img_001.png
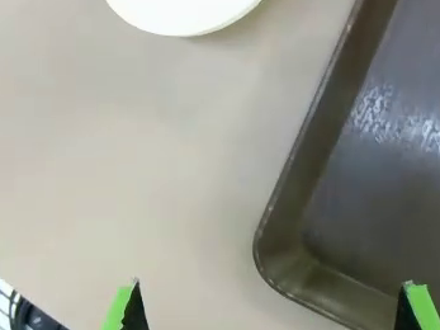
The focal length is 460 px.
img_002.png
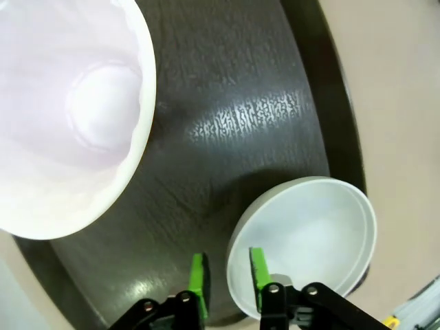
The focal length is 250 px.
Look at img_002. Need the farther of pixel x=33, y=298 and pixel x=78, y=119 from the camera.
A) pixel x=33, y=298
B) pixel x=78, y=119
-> A
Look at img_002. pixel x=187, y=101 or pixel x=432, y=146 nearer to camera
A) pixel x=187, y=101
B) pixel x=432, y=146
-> A
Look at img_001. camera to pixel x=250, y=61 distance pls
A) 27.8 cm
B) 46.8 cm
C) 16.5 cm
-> A
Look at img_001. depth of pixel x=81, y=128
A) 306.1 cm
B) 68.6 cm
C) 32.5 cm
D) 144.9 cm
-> C
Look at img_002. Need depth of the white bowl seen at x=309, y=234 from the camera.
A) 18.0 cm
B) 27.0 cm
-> A
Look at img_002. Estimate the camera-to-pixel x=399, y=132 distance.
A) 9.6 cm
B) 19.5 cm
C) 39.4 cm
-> B
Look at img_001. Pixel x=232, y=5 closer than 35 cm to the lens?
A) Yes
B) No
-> A
